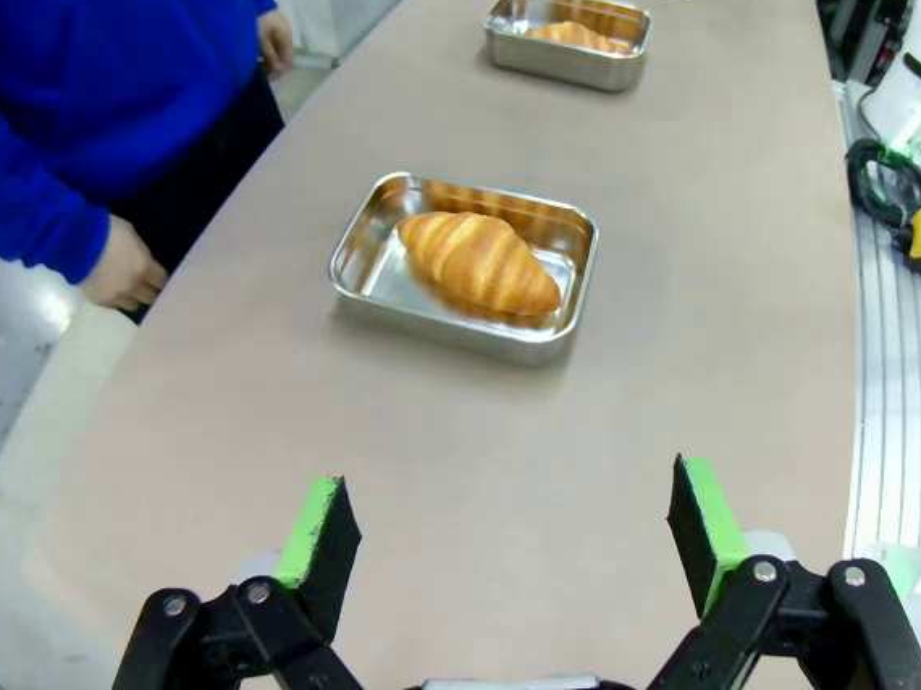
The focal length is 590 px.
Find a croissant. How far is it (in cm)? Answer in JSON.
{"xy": [472, 254], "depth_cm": 43.5}
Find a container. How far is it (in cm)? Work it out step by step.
Position in the image: (372, 254)
Edge pixels: (442, 340), (480, 188)
Apparent size = √((480 - 442)² + (340 - 188)²) = 157 px
Physical size ≈ 12.7 cm
Depth = focal length · physical size / apparent size = 590 · 12.7 / 157 = 47.7 cm
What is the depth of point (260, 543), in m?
0.358
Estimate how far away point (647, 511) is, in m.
0.377
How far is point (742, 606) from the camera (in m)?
0.084
